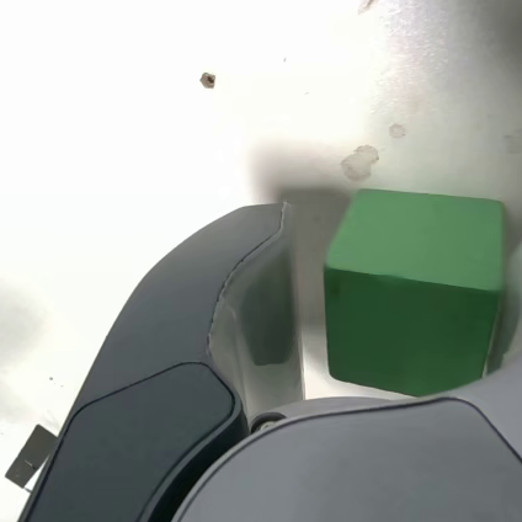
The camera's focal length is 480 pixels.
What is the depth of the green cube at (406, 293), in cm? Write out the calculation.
Physical size ≈ 3.9 cm
Edges: (325, 287), (500, 301)
Size in pixels = √((500 - 325)² + (301 - 287)²) = 176 px
Distance = focal length × physical size / size in pixels = 480 × 3.9 / 176 = 10.6 cm
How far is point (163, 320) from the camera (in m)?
0.084
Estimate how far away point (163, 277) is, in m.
0.094
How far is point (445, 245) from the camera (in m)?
0.115
